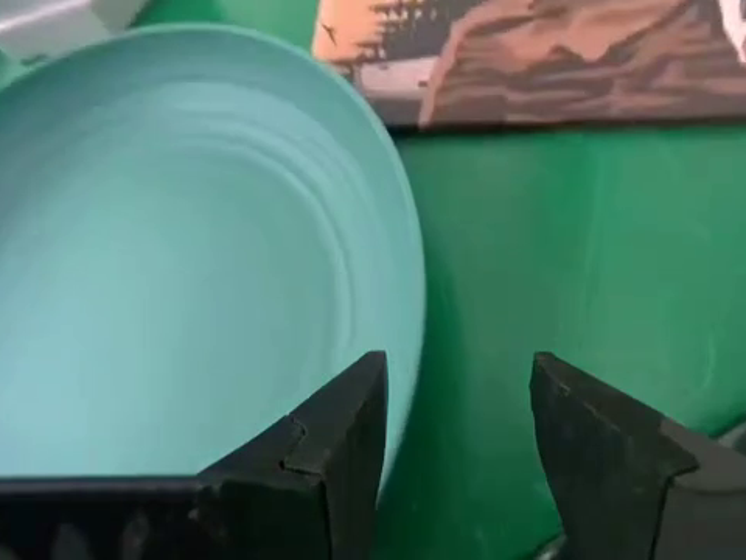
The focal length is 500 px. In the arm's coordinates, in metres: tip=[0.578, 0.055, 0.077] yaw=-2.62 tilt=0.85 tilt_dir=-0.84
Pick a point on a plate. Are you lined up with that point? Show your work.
Plate: pixel (168, 246)
Where the gripper would land if lowered straight down: (487, 422)
Offset right in the picture ≈ -0.125 m
Offset up in the picture ≈ 0.077 m
Picture right, in the arm's axes = (cos(yaw), sin(yaw)) = (cos(-2.62), sin(-2.62)) = (-0.867, -0.498)
Picture up, in the arm's axes = (-sin(yaw), cos(yaw)) = (0.498, -0.867)
Move = offset right * picture right + offset up * picture up = -0.125 * (-0.867, -0.498) + 0.077 * (0.498, -0.867) = (0.147, -0.005) m
Goal = tip + move = (0.578, 0.055) + (0.147, -0.005) = (0.725, 0.050) m
Length of the move = sqrt(0.147^2 + (-0.005)^2) = 0.147 m
Lined up (within 0.02 m)? 0.147 >= 0.02, so no
